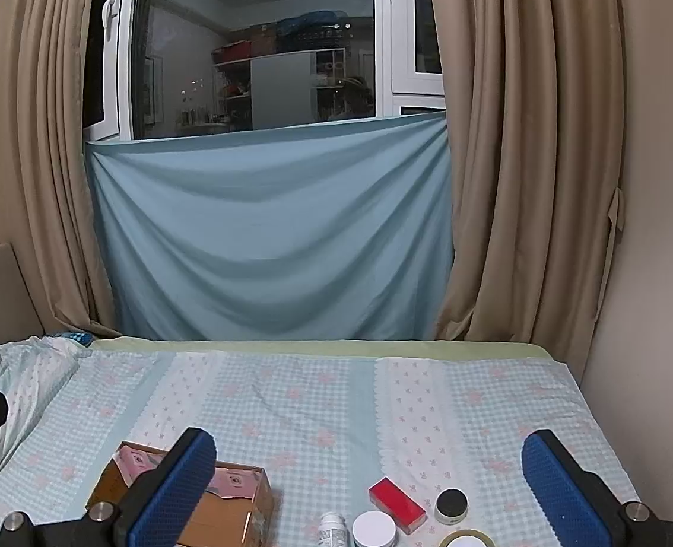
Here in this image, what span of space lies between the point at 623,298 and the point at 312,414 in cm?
86.2

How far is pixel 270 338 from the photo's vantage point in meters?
1.293

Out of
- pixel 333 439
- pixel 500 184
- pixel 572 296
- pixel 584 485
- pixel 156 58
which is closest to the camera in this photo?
pixel 584 485

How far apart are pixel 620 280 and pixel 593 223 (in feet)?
0.574

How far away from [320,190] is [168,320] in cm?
75.6

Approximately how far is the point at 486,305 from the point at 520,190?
12.88 inches

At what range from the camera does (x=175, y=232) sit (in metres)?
1.164

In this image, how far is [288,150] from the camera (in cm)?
106.2

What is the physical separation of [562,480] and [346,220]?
1.086 meters

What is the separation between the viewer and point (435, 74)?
958 mm

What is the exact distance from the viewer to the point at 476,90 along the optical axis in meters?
0.777

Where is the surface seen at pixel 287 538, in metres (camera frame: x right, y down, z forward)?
(-0.092, 0.431, 0.484)

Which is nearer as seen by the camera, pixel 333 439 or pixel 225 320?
pixel 333 439

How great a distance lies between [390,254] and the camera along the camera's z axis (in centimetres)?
115.9

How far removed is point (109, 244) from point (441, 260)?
3.985 feet

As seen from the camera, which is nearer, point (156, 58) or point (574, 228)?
point (574, 228)

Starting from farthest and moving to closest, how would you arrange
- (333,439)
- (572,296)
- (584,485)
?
(572,296) > (333,439) > (584,485)

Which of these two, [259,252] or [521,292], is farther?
[259,252]

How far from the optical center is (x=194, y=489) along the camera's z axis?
0.084m

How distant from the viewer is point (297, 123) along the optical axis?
1.078 meters

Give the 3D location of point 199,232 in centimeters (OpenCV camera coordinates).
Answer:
(-45.8, -14.8, 116.3)

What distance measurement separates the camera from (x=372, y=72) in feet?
3.289

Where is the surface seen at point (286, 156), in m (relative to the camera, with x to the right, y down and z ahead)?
(-0.153, -0.357, 1.069)
